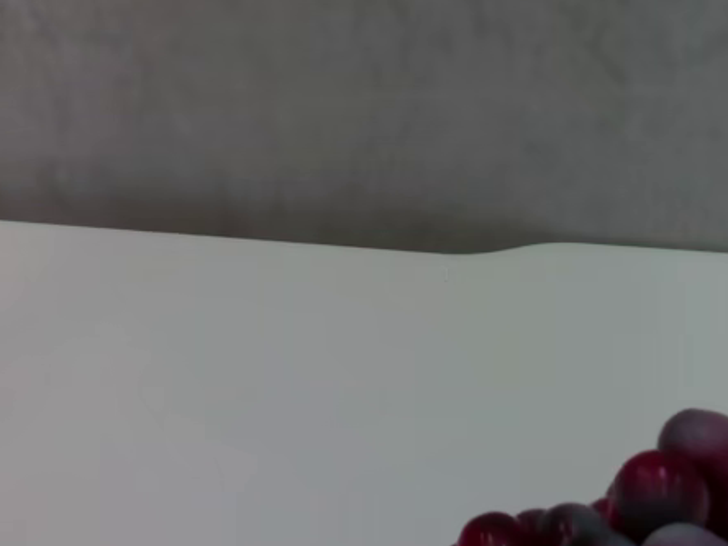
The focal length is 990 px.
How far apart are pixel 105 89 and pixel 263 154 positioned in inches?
3.86

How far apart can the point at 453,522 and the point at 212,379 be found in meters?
0.129

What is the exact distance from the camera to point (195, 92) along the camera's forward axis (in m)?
0.542

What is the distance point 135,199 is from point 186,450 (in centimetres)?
25.3

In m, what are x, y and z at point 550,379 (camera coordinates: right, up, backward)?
(0.075, -0.043, -0.407)

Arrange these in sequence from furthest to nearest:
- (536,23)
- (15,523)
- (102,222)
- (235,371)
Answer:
(102,222) → (536,23) → (235,371) → (15,523)

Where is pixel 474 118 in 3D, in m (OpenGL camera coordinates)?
(0.056, 0.078, -0.506)

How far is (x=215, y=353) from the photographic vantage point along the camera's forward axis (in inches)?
16.99

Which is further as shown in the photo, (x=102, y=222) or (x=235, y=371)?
(x=102, y=222)

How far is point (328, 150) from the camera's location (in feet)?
1.760

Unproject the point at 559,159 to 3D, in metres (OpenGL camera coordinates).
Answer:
(0.098, 0.057, -0.505)

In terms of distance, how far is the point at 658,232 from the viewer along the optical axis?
0.511 metres

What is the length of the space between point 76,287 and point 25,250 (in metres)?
0.062

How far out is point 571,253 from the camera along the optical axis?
0.503m

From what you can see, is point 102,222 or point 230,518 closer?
point 230,518

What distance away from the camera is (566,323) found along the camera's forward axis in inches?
17.57

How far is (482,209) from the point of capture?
529mm

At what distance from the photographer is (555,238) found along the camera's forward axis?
1.730 feet

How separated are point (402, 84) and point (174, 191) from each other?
0.155 m

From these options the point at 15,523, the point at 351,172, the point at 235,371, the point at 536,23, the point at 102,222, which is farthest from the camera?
the point at 102,222

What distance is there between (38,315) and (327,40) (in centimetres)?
19.9

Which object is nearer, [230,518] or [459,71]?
[230,518]

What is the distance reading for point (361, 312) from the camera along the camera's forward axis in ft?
1.515
